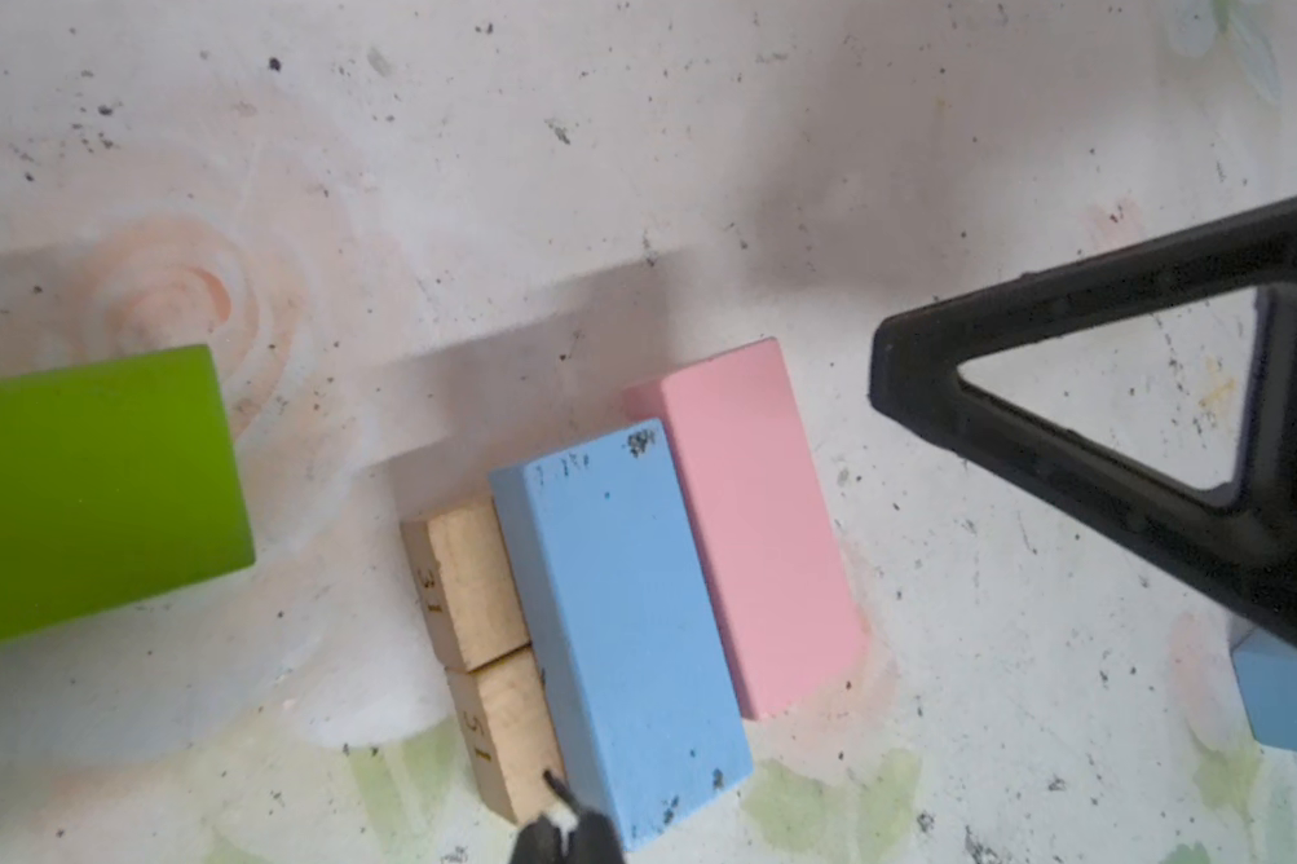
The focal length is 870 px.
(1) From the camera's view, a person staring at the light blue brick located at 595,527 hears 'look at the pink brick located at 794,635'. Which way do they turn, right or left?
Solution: right
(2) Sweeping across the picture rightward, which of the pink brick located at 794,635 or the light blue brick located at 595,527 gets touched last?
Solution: the pink brick
